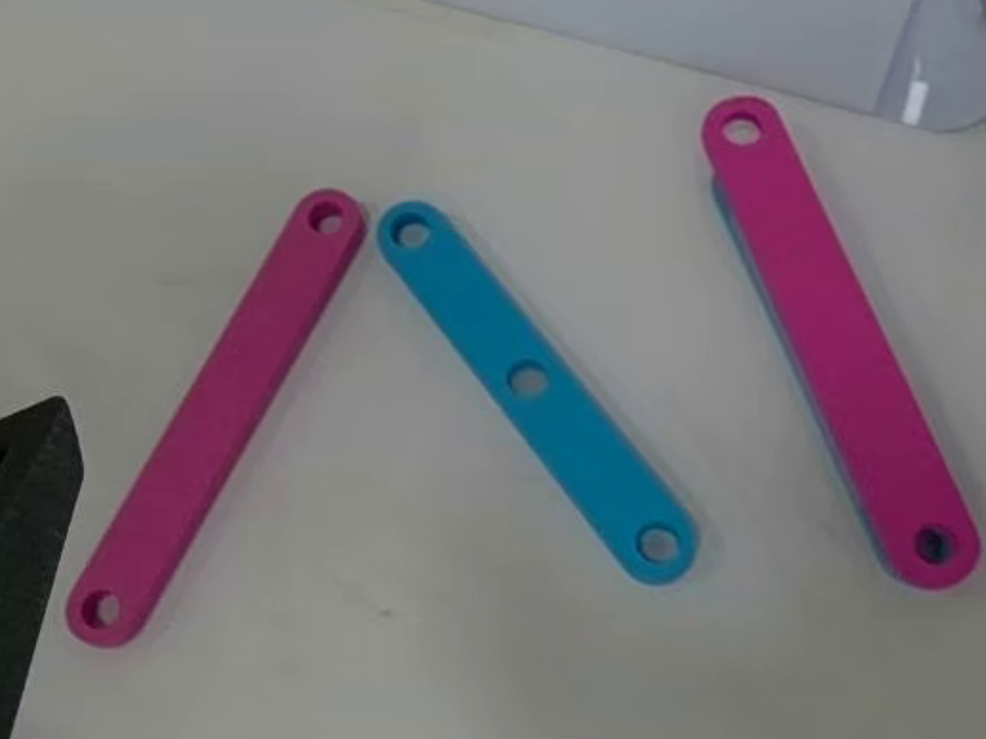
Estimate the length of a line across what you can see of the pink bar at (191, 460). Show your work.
True size ~ 12.8 cm
Edge pixels: (89, 641), (343, 194)
Size in the image = sqrt((343 - 89)**2 + (641 - 194)**2) = 514 px
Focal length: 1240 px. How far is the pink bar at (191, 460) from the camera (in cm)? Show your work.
Depth = focal length * true size / size in the image = 1240 * 12.8 / 514 = 30.9 cm
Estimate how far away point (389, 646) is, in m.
0.284
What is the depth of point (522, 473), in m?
0.294
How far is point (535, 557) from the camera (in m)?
0.287
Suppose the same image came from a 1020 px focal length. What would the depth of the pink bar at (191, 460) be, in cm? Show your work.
Depth = focal length * true size / size in the image = 1020 * 12.8 / 514 = 25.4 cm
